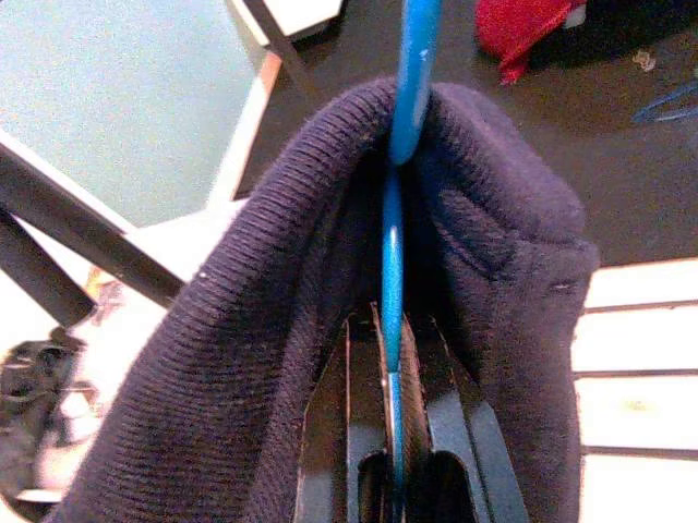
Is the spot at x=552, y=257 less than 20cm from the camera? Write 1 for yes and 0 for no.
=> 1
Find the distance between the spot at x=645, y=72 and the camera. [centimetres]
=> From where the picture was taken, the spot at x=645, y=72 is about 100.4cm away.
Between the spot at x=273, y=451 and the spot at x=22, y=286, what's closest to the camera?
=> Weighing the spot at x=273, y=451 against the spot at x=22, y=286 for camera distance, the nearer is the spot at x=273, y=451.
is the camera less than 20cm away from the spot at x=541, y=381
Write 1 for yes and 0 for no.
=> 1
